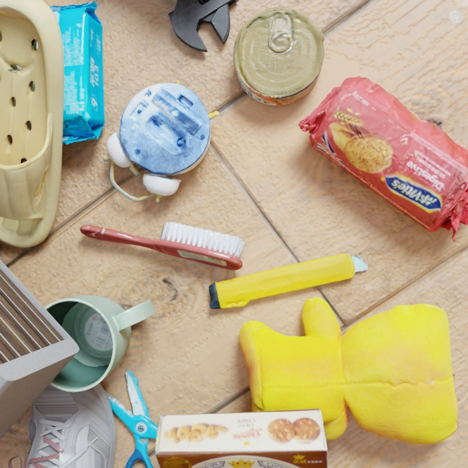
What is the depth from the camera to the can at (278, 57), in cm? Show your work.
Opposite edges: (278, 8), (278, 105)
Real span parallel to the image plane ≈ 9.5 cm
Span in the image = 105 - 8 = 97 px
Focal length ≈ 600 px
Distance = focal length · real span / span in the image = 600 · 9.5 / 97 = 58.8 cm
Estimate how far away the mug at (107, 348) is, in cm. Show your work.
Opposite edges: (46, 309), (154, 309)
Real span parallel to the image plane ≈ 10.6 cm
Span in the image = 154 - 46 = 108 px
Distance = focal length · real span / span in the image = 600 · 10.6 / 108 = 58.9 cm
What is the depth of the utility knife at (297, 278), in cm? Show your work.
Opposite edges: (210, 299), (365, 262)
Real span parallel to the image plane ≈ 15.8 cm
Span in the image = √((365 - 210)² + (299 - 262)²) = 159 px
Distance = focal length · real span / span in the image = 600 · 15.8 / 159 = 59.6 cm
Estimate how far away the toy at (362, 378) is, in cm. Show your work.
Opposite edges: (245, 363), (453, 374)
Real span parallel to the image plane ≈ 19.2 cm
Span in the image = √((453 - 245)² + (374 - 363)²) = 208 px
Distance = focal length · real span / span in the image = 600 · 19.2 / 208 = 55.4 cm
